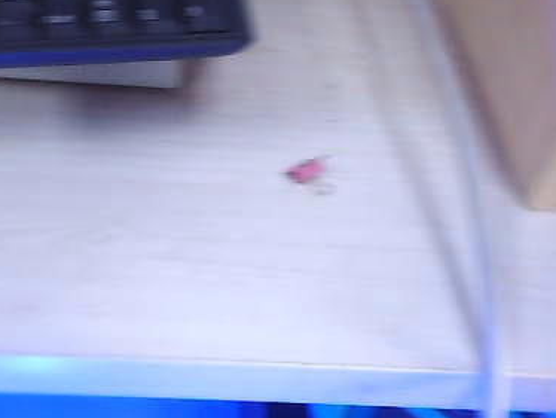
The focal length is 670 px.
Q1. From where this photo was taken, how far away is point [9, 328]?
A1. Depth: 24.6 centimetres.

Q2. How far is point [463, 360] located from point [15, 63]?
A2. Just about 20.5 centimetres.

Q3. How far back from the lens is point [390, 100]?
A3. It's 38.0 centimetres away.

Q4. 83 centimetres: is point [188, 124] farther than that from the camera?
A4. No.

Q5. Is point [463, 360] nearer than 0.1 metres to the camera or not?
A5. No.

